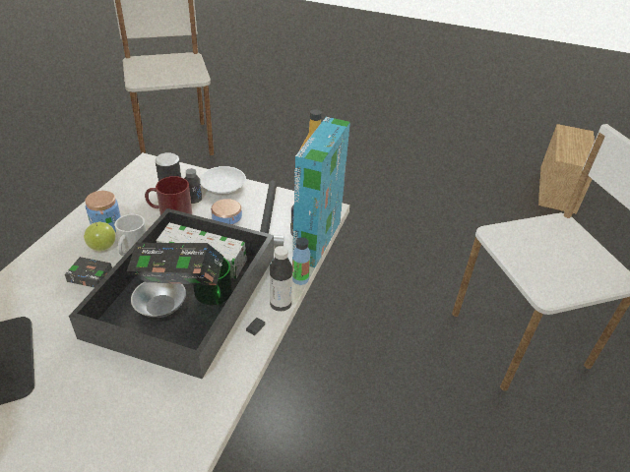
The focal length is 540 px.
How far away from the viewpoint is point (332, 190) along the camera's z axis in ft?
4.389

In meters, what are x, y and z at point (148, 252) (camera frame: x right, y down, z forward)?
(-0.372, 0.036, 1.208)

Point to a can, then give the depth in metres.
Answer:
[226, 211], 1.489 metres

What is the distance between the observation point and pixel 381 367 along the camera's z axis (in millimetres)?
2078

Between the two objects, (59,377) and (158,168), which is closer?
(59,377)

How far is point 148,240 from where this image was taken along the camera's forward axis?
134.4cm

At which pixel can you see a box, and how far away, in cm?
(88,271), 129.8 cm

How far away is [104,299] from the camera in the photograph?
1222mm

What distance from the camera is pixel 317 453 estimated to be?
1.798 m

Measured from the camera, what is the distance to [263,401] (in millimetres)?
1939

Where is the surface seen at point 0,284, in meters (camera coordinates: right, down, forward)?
(-0.747, 0.115, 1.288)

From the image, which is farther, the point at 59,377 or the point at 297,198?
the point at 297,198

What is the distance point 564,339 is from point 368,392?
87.6cm

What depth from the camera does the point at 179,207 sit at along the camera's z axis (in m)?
1.464

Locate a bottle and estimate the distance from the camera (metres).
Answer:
[194, 185], 1.531 metres

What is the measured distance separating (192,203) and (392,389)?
1.020 m

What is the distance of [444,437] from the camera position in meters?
1.866

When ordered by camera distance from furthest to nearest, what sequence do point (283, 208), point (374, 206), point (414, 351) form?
point (374, 206)
point (414, 351)
point (283, 208)

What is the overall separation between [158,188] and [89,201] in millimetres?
181

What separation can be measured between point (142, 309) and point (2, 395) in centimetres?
31.4
